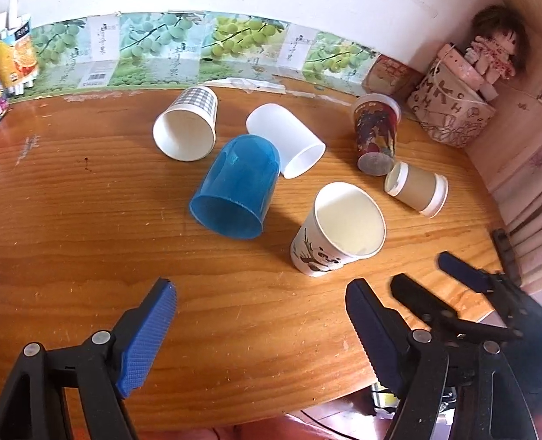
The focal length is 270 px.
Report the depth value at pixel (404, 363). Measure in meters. The z-distance from the camera to pixel (404, 363) is 0.066 m.
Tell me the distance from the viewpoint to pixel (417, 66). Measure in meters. In camera coordinates, pixel (417, 66) has a depth of 0.506 m.
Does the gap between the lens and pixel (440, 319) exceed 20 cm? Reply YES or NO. NO
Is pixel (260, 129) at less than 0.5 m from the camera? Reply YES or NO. YES
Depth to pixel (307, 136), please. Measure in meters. From the lens, pixel (307, 136) is about 0.302 m away.
